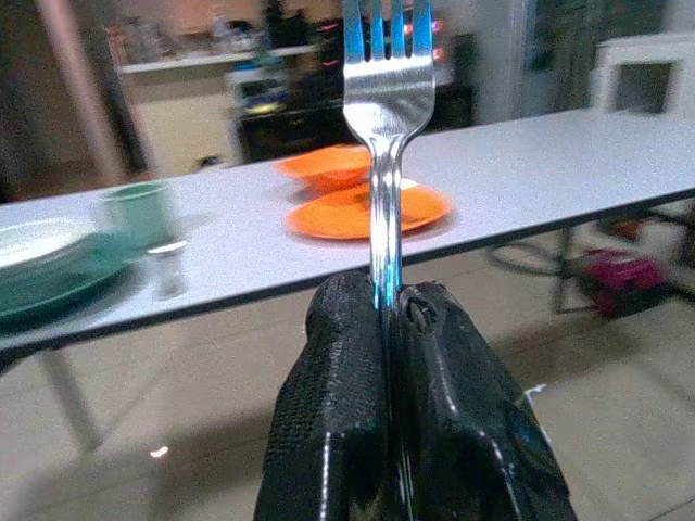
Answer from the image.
What distance is pixel x=151, y=232 from the camera at?
Answer: Around 58.5cm
How far away does pixel x=333, y=339 sit from the point where this was shot?
Answer: Around 7.0cm
Work out whether pixel x=412, y=299 or pixel x=378, y=81 is the more distant one.
Answer: Pixel x=378, y=81
Give me the depth of pixel x=135, y=289.
Answer: Around 45.9cm
Depth reading at pixel x=315, y=239?
Answer: Around 55.1cm
